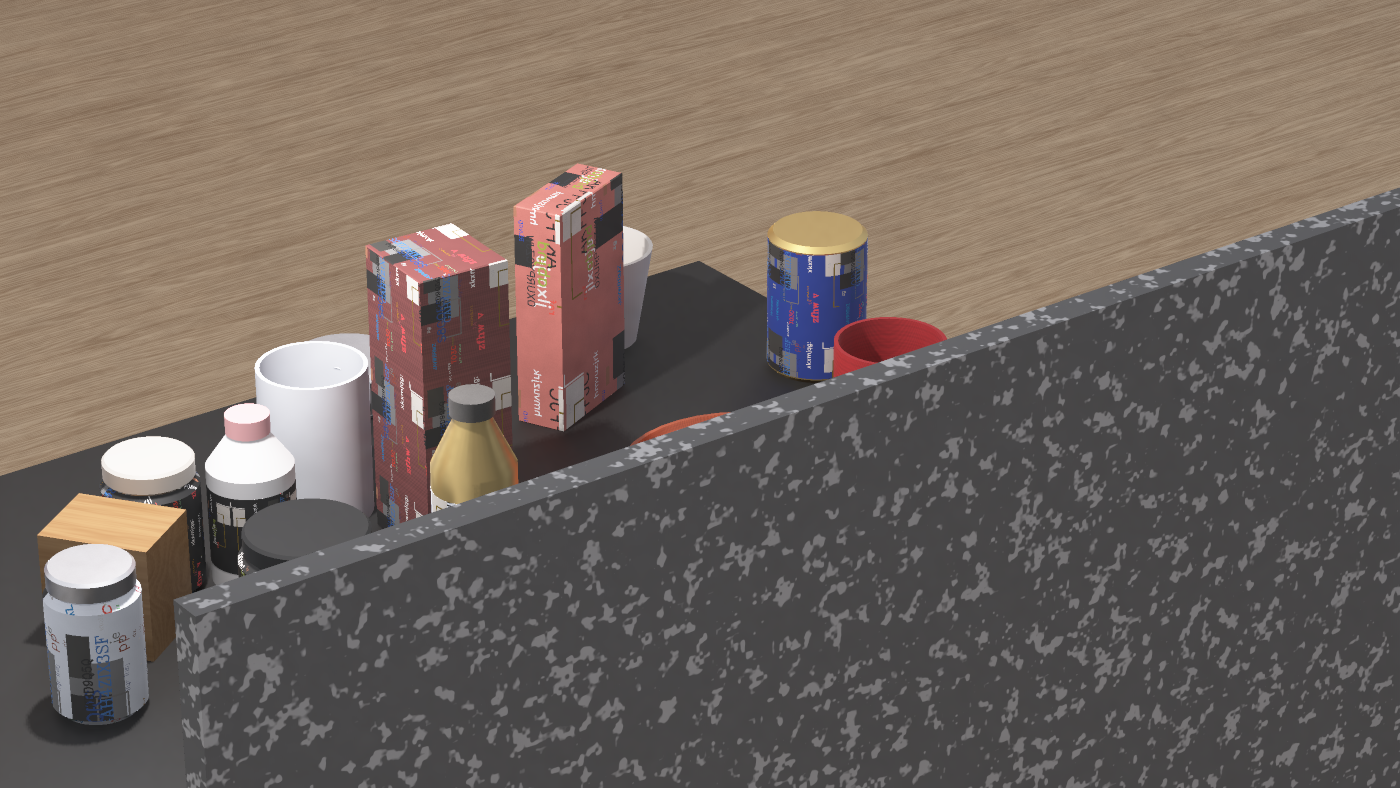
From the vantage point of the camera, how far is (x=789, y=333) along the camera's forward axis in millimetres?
2839

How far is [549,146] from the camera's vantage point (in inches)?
198.30

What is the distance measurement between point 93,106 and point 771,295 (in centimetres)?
249.9

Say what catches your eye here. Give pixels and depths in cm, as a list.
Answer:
- bottle [243, 482]: 252.9 cm
- jar [95, 634]: 238.1 cm

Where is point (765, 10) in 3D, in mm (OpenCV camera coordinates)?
(93, -547, 5491)

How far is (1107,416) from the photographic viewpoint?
6.867 feet

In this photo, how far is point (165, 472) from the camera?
2.515 meters

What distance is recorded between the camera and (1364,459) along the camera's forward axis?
7.361ft

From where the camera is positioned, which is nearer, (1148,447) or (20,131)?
(1148,447)

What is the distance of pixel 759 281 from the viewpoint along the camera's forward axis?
465.2 centimetres

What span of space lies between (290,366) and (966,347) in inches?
30.42

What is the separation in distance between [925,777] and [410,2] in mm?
3542

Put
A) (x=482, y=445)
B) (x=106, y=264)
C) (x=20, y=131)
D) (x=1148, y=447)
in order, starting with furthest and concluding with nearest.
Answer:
(x=20, y=131)
(x=106, y=264)
(x=482, y=445)
(x=1148, y=447)

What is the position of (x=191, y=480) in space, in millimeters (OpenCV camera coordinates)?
(-335, 57, 2539)

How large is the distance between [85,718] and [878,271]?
7.792 ft

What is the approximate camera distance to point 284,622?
1.793 metres

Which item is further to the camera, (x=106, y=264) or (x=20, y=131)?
(x=20, y=131)

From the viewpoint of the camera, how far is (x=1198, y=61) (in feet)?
17.413
